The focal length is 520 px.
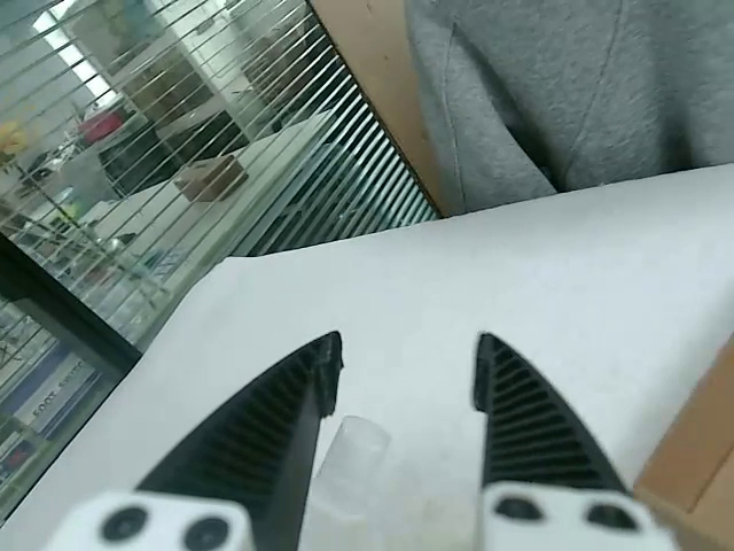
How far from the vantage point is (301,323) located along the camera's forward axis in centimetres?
49.1

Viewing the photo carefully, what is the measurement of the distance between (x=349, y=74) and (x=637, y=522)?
0.952 metres

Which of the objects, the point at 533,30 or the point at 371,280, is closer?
the point at 533,30

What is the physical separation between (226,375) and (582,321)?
326mm

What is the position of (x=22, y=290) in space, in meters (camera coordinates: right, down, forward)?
(-0.394, 0.017, 0.574)

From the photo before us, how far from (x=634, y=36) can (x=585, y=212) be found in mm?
123

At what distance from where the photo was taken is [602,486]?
0.265ft

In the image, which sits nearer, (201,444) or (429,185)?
(201,444)

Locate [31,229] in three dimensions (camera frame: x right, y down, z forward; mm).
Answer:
(-419, -57, 626)

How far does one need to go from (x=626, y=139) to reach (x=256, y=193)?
24.02 inches

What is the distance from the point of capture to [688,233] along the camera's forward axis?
0.327 metres

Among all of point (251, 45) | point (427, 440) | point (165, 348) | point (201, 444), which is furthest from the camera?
point (251, 45)

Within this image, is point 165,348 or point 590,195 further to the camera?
point 165,348

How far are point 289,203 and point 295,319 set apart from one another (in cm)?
43.2

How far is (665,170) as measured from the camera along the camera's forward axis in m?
0.382

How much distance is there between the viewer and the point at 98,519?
70 mm

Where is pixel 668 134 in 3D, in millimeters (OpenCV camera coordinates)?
(201, -98, 360)

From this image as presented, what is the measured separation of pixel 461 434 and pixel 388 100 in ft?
2.596

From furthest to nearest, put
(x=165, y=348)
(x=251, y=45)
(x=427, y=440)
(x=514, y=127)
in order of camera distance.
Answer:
(x=251, y=45) > (x=165, y=348) > (x=514, y=127) > (x=427, y=440)

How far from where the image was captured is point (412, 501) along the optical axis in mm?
294

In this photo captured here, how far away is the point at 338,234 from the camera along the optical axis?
96.5cm

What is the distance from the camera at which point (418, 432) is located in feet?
1.068

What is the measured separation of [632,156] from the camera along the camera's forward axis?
1.258ft
